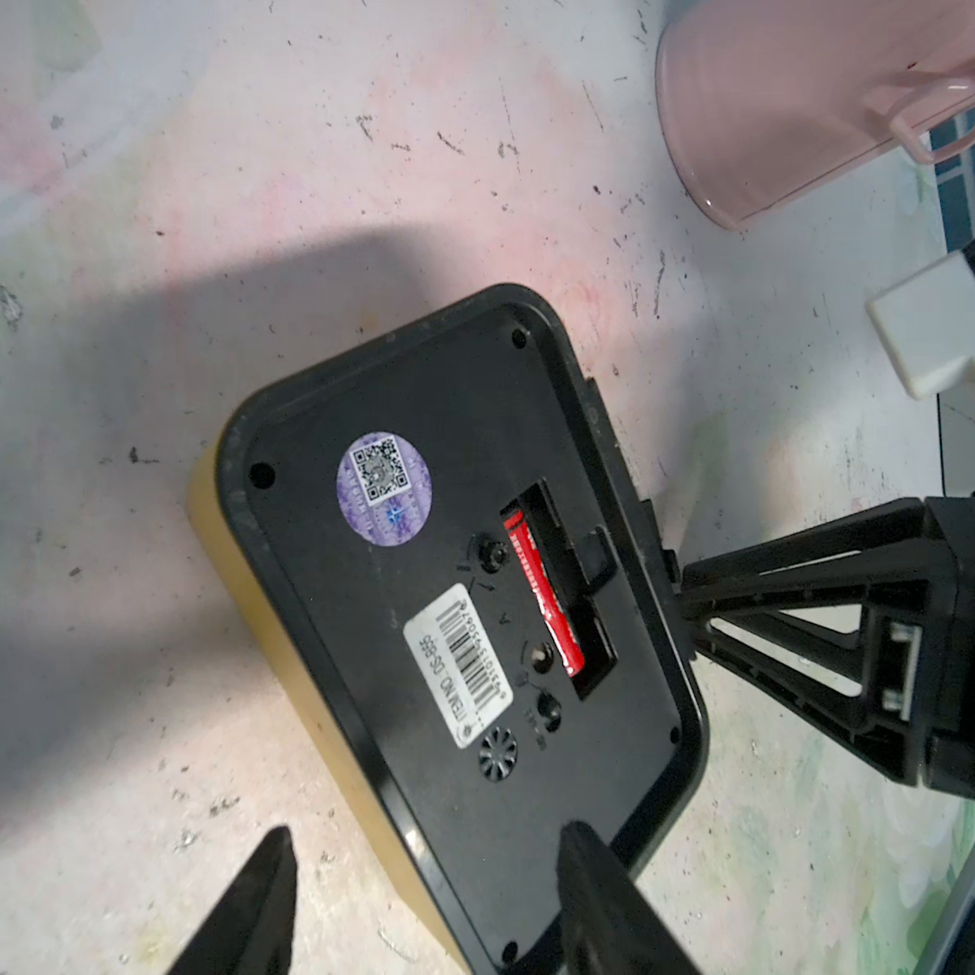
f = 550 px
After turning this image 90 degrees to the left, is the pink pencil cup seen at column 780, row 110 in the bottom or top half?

Top

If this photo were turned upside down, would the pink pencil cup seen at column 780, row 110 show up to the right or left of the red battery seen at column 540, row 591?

Left

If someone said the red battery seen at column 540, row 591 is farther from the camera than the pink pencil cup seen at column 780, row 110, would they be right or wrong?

Wrong

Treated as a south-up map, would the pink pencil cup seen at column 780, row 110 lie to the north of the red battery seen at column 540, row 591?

No

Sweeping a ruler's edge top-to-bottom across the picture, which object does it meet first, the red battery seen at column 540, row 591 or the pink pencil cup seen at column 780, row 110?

The pink pencil cup

